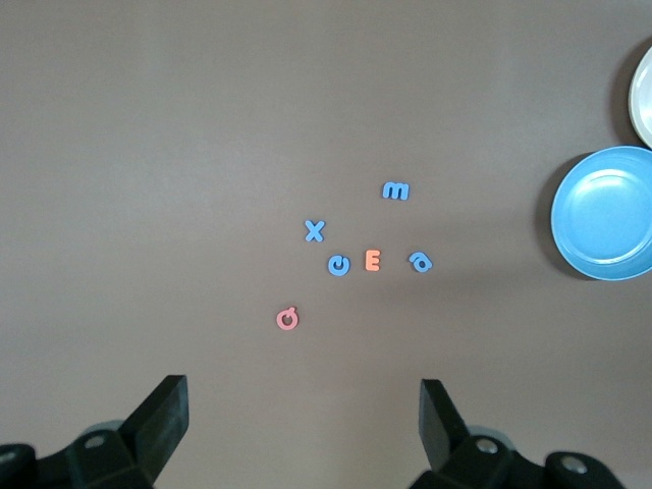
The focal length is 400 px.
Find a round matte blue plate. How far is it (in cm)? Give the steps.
Pixel: (601, 218)
Edge pixels: (601, 151), (601, 279)
Size in pixels = 279 - 151 = 128 px
Real size ≈ 19.1 cm
Distance = focal length · real size / size in pixels = 400 · 19.1 / 128 = 59.7 cm
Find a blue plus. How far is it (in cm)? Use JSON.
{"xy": [313, 228], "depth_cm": 61.0}
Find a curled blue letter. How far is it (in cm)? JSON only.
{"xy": [422, 264], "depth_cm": 61.5}
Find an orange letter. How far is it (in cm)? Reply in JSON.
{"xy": [372, 259], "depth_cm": 61.0}
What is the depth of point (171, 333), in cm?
63.7
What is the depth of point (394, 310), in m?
0.627
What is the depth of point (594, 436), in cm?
64.9
